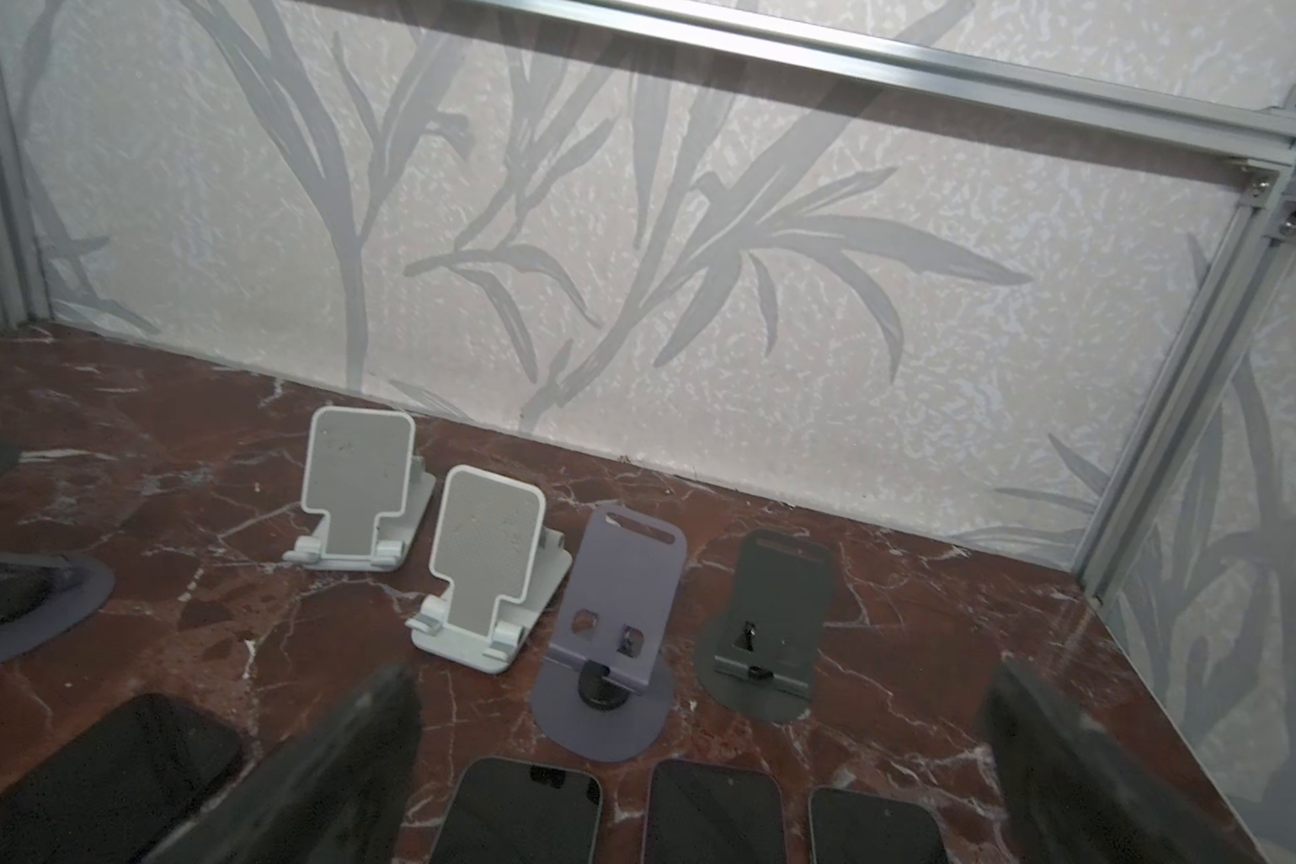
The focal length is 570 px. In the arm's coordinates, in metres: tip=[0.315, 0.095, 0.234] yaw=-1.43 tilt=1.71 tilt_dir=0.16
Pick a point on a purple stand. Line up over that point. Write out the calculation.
Purple stand: pixel (620, 614)
Going straight down, the gripper lands: below the image
Offset right in the image ≈ -0.014 m
Offset up in the image ≈ 0.184 m
Image right, in the arm's axes = (cos(yaw), sin(yaw)) = (cos(-1.43), sin(-1.43)) = (0.140, -0.990)
Image up, in the arm's axes = (-sin(yaw), cos(yaw)) = (0.990, 0.140)
Move = offset right × image right + offset up × image up = -0.014 × (0.140, -0.990) + 0.184 × (0.990, 0.140) = (0.180, 0.040) m
Target = tip + move = (0.315, 0.095) + (0.180, 0.040) = (0.495, 0.135) m
Distance to move = √(0.180² + 0.040²) = 0.184 m
Lined up before the move (within 0.02 m)? 0.184 ≥ 0.02, so no
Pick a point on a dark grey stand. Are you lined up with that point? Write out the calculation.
Dark grey stand: pixel (769, 624)
Going straight down, the gripper lands: below the image
Offset right in the image ≈ 0.076 m
Offset up in the image ≈ 0.205 m
Image right, in the arm's axes = (cos(yaw), sin(yaw)) = (cos(-1.43), sin(-1.43)) = (0.140, -0.990)
Image up, in the arm's axes = (-sin(yaw), cos(yaw)) = (0.990, 0.140)
Move = offset right × image right + offset up × image up = 0.076 × (0.140, -0.990) + 0.205 × (0.990, 0.140) = (0.214, -0.047) m
Target = tip + move = (0.315, 0.095) + (0.214, -0.047) = (0.529, 0.048) m
Distance to move = √(0.214² + (-0.047)²) = 0.219 m
Lined up (within 0.02 m)? 0.219 ≥ 0.02, so no
